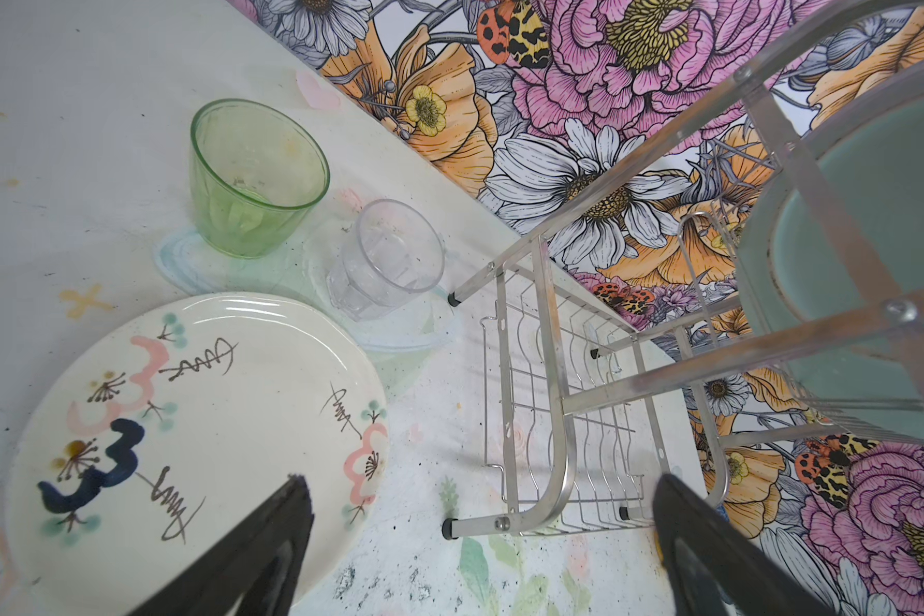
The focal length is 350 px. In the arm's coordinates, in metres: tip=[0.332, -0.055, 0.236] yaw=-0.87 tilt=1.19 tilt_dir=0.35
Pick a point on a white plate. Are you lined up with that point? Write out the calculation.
White plate: pixel (233, 391)
Going straight down, the gripper lands at: (263, 531)
Gap right in the picture ≈ -0.046 m
Gap up in the picture ≈ 0.077 m
Picture right, in the arm's axes = (cos(yaw), sin(yaw)) = (cos(-0.87), sin(-0.87)) = (0.645, -0.764)
Picture up, in the arm's axes = (-sin(yaw), cos(yaw)) = (0.764, 0.645)
Move = gap right × picture right + gap up × picture up = -0.046 × (0.645, -0.764) + 0.077 × (0.764, 0.645) = (0.029, 0.085) m
Goal = tip + move = (0.332, -0.055) + (0.029, 0.085) = (0.361, 0.030) m
Distance to move = √(0.029² + 0.085²) = 0.090 m
Lined up (within 0.02 m)? 0.090 ≥ 0.02, so no
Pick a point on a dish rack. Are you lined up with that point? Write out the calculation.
Dish rack: pixel (560, 493)
Going straight down, the gripper lands at: (263, 531)
Gap right in the picture ≈ 0.141 m
Gap up in the picture ≈ 0.018 m
Picture right, in the arm's axes = (cos(yaw), sin(yaw)) = (cos(-0.87), sin(-0.87)) = (0.645, -0.764)
Picture up, in the arm's axes = (-sin(yaw), cos(yaw)) = (0.764, 0.645)
Move = gap right × picture right + gap up × picture up = 0.141 × (0.645, -0.764) + 0.018 × (0.764, 0.645) = (0.105, -0.096) m
Goal = tip + move = (0.332, -0.055) + (0.105, -0.096) = (0.437, -0.151) m
Distance to move = √(0.105² + (-0.096)²) = 0.142 m
Lined up (within 0.02 m)? 0.142 ≥ 0.02, so no
